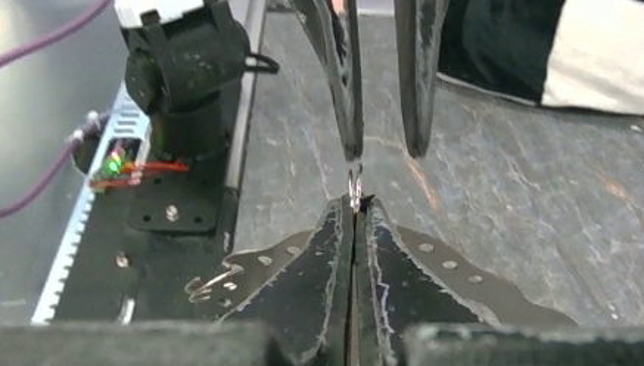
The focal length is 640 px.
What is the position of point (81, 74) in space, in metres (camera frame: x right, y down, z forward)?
(-0.239, -0.109, 0.646)

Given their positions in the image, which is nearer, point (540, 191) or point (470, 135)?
point (540, 191)

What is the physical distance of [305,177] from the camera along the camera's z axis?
0.562 m

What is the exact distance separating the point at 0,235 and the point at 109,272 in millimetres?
98

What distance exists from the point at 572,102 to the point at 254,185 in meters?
0.319

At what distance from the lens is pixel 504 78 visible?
2.032 feet

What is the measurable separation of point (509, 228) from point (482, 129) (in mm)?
121

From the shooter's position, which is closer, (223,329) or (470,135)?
(223,329)

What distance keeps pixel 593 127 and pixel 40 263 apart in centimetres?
50.6

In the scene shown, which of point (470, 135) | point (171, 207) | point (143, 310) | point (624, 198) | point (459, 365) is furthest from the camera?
point (470, 135)

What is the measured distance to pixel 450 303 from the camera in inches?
3.38

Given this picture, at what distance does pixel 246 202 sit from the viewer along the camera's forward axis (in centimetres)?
54.1

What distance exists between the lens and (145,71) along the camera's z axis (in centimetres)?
46.2

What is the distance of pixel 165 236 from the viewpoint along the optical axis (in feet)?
1.675

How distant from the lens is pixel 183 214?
51.7 cm

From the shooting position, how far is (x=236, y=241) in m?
0.514

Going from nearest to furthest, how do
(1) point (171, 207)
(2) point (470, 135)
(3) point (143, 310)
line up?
(3) point (143, 310)
(1) point (171, 207)
(2) point (470, 135)

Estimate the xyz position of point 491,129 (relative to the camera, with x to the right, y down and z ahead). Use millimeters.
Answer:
(165, -53, 607)

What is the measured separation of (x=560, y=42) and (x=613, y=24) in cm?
4.9

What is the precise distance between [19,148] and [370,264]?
549 millimetres

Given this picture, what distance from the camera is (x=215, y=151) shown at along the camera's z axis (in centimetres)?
55.8

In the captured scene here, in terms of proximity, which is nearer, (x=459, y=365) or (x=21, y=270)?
(x=459, y=365)

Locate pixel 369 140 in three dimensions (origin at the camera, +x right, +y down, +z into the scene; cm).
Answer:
(4.5, -4.0, 59.4)
